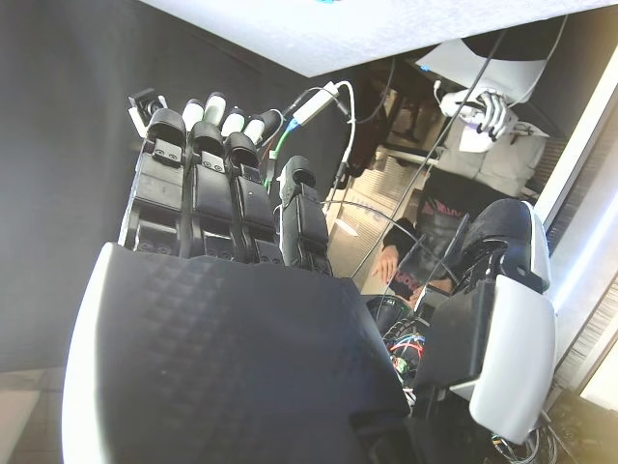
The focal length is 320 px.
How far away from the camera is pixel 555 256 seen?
414 millimetres
